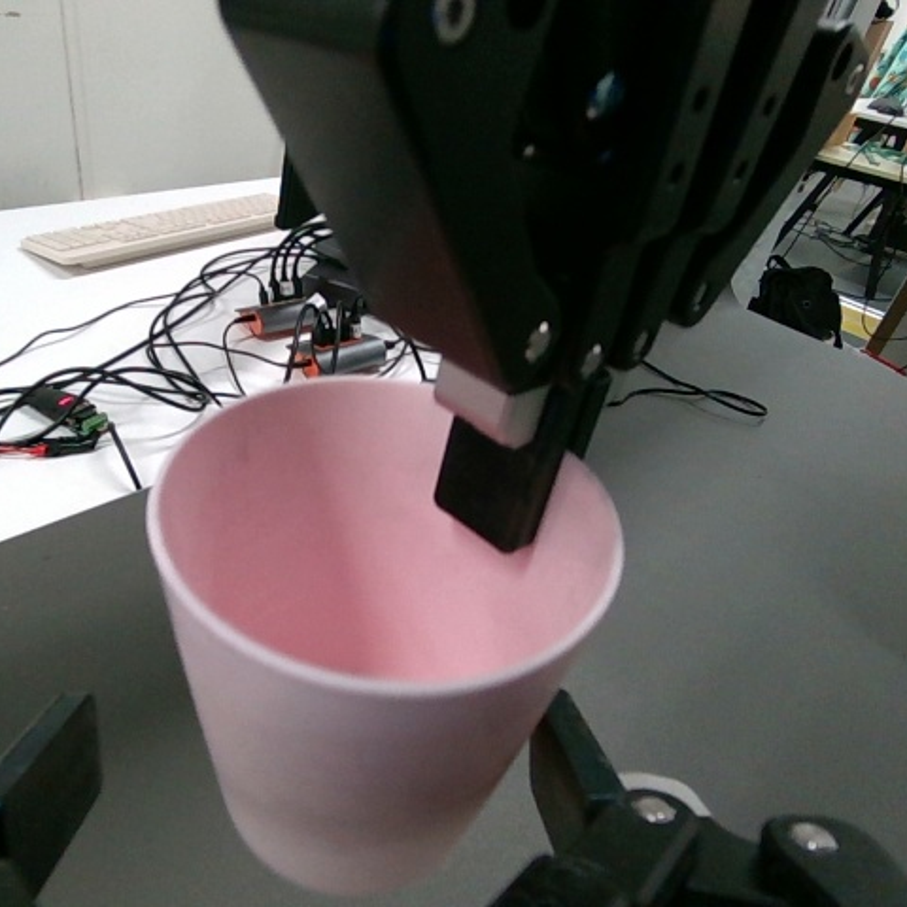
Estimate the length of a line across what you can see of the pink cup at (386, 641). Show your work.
Physical size ≈ 8.0 cm
Endpoints: (150, 498), (532, 729)
Size in pixels = √((532 - 150)² + (729 - 498)²) = 446 px
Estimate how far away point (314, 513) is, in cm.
18.1
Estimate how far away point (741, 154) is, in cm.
11.7
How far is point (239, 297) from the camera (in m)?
0.919
